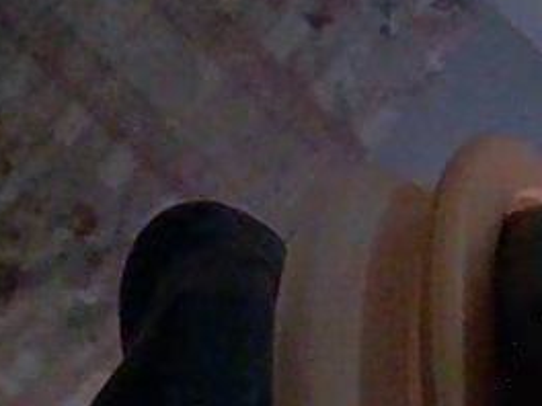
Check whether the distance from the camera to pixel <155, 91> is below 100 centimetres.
Yes
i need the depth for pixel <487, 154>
9.5 centimetres
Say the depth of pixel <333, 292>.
7.3 centimetres
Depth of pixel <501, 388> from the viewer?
6.8 centimetres
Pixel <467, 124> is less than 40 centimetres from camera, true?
No
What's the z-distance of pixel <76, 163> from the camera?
69.1 centimetres
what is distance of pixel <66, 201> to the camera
69.2 centimetres
